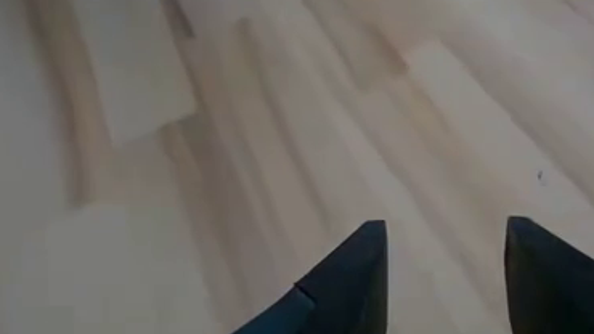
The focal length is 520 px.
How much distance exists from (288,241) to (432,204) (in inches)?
2.27

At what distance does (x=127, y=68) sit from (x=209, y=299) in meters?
0.139

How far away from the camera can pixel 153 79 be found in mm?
272

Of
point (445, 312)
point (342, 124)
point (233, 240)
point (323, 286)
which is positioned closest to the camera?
point (323, 286)

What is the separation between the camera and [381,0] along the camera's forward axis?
273 mm

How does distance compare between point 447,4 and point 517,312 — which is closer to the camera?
point 517,312

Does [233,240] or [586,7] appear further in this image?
[586,7]

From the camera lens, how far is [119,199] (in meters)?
0.234

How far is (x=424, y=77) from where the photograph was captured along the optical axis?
237 millimetres

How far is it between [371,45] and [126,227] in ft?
0.451

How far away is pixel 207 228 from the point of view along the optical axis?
0.216 meters

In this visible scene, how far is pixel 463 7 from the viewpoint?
25.8 centimetres

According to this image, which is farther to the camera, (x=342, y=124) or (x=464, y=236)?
(x=342, y=124)

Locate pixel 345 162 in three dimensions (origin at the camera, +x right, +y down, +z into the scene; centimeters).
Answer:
(2.1, -0.2, 21.9)

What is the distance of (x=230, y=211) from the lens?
219 millimetres

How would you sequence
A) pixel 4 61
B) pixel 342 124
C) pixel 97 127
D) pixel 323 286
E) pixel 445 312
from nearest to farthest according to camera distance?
pixel 323 286, pixel 445 312, pixel 342 124, pixel 97 127, pixel 4 61

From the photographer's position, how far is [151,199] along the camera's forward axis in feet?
0.755

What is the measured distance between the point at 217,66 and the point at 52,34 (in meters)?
0.105

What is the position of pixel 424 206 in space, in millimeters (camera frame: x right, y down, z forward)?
(50, 15, 200)

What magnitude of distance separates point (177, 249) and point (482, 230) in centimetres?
11.8

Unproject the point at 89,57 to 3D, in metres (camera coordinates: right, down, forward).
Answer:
(-0.107, -0.058, 0.292)

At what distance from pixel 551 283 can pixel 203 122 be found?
19.7 cm

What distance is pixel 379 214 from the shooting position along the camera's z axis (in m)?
0.203
